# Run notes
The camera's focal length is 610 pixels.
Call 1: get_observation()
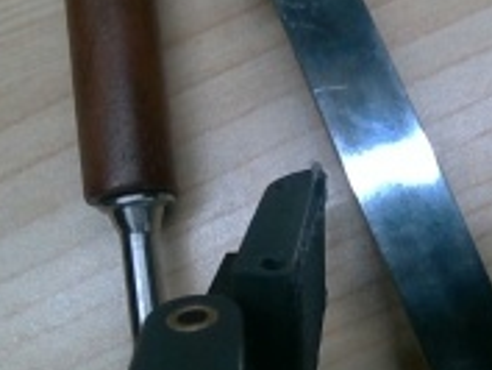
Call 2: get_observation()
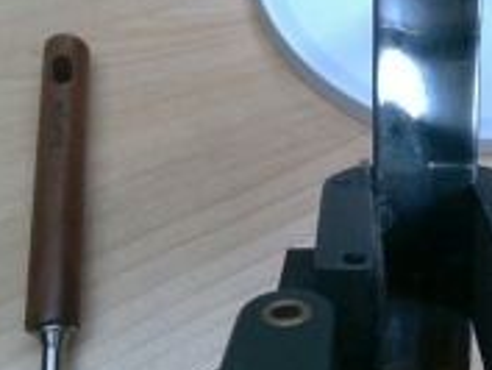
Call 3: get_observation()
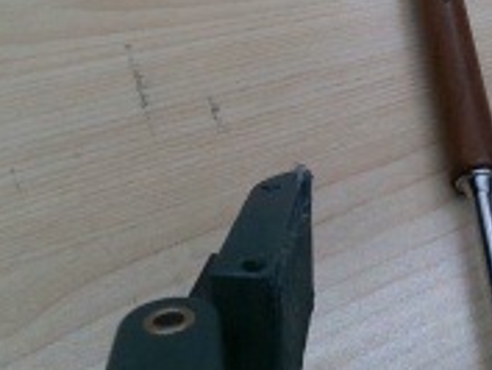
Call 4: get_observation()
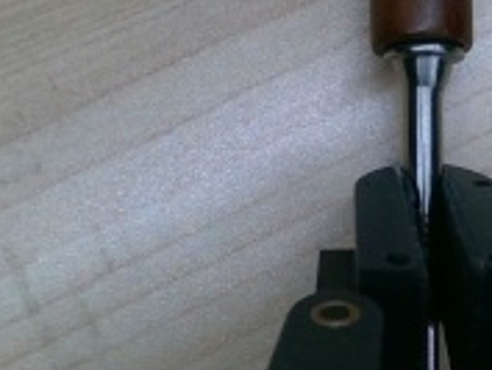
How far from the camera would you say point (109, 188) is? 12.0 centimeters.
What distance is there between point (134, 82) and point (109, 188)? 2.1 centimeters.
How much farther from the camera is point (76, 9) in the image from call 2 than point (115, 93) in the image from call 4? 17.7 centimeters.
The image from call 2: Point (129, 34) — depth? 29.1 centimeters.
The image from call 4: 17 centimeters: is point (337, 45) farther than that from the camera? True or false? False.
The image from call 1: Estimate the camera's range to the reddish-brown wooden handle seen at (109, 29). 12.2 centimeters.
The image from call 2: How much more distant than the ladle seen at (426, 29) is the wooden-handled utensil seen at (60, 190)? 14.5 centimeters.
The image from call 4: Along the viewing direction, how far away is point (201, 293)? 11.6 centimeters.
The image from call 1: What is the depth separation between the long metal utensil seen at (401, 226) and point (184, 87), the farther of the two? 4.7 centimeters.
